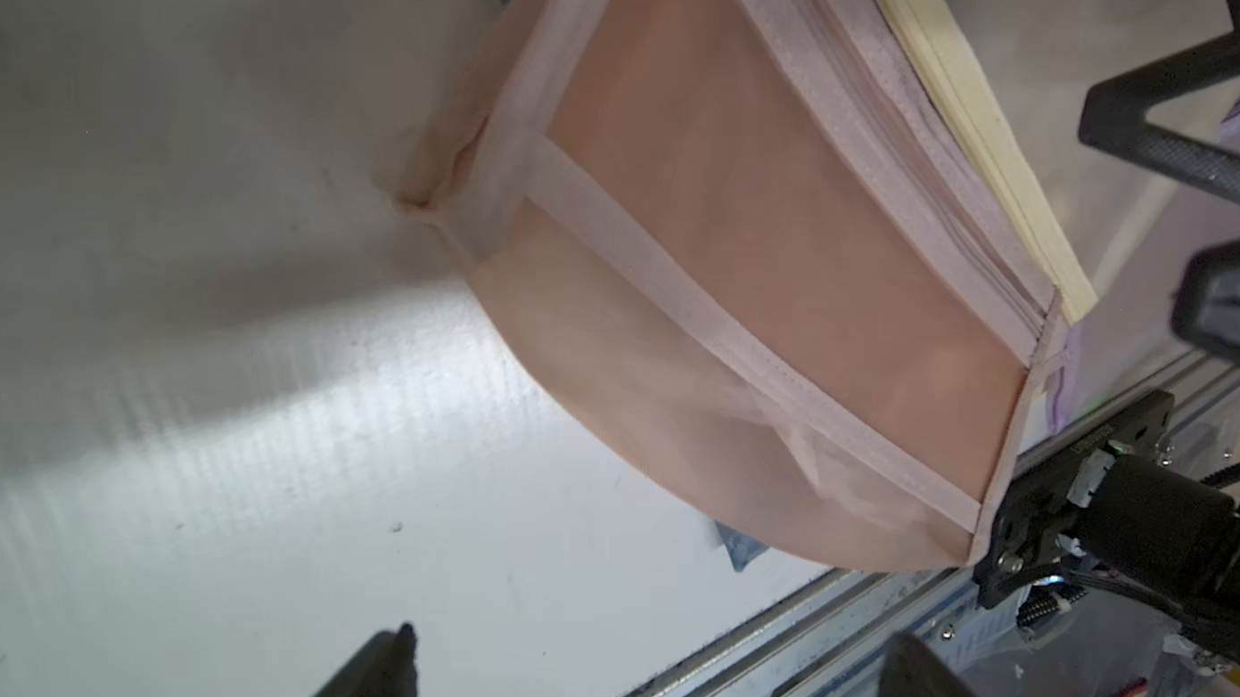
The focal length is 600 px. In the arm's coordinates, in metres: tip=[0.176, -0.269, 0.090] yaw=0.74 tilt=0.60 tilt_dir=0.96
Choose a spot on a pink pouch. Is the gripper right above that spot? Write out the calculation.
Pink pouch: pixel (767, 209)
Where the gripper would land: (470, 429)
Offset right in the image ≈ 0.076 m
Offset up in the image ≈ 0.054 m
Image right, in the arm's axes = (cos(yaw), sin(yaw)) = (cos(0.74), sin(0.74)) = (0.738, 0.674)
Image up, in the arm's axes = (-sin(yaw), cos(yaw)) = (-0.674, 0.738)
Move = offset right * image right + offset up * image up = 0.076 * (0.738, 0.674) + 0.054 * (-0.674, 0.738) = (0.020, 0.091) m
New position = tip + move = (0.176, -0.269) + (0.020, 0.091) = (0.196, -0.178) m
Length of the move = sqrt(0.020^2 + 0.091^2) = 0.093 m
Lined up (within 0.02 m)? 0.093 >= 0.02, so no
